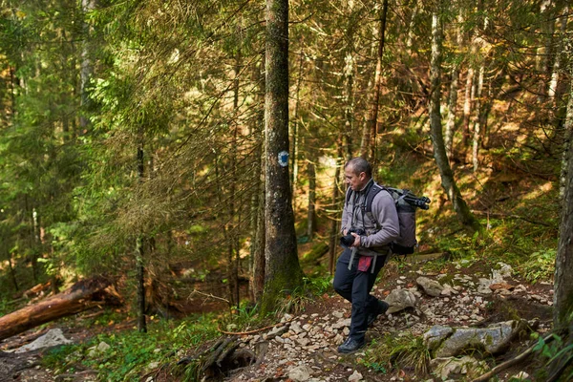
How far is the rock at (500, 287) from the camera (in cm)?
592.2
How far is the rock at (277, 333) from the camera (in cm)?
565.6
